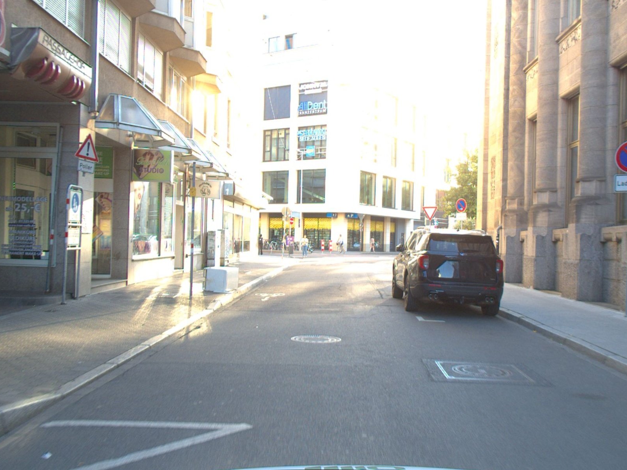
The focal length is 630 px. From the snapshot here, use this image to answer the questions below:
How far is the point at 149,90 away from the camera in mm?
17601

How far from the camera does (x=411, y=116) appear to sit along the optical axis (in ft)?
253

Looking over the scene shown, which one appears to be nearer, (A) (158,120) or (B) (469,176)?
(A) (158,120)

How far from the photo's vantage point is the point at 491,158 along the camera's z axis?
25.3m

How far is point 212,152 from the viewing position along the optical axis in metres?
23.6

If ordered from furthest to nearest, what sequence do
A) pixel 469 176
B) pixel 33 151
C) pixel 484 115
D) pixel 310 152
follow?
pixel 310 152, pixel 469 176, pixel 484 115, pixel 33 151

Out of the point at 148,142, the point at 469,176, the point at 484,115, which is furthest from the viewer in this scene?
the point at 469,176

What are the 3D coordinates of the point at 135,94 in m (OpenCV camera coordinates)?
(-4.60, -3.46, 16.38)

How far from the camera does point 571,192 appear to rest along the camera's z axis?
1833cm

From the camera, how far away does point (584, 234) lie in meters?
15.0

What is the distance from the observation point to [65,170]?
13046mm

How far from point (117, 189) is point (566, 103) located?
42.3 ft

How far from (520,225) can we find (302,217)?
47157 mm

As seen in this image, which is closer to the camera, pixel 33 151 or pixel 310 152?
pixel 33 151

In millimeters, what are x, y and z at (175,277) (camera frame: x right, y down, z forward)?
(-4224, 1241, 19465)

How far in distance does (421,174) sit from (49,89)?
68.7 metres

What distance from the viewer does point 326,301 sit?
1476cm

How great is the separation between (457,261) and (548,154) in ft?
25.8

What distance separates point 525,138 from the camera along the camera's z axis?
21.9 m

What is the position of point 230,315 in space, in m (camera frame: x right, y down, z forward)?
(-1.60, 1.49, 12.25)

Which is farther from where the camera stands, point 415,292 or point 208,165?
point 208,165

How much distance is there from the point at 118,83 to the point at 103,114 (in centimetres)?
157

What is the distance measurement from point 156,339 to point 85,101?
6124mm
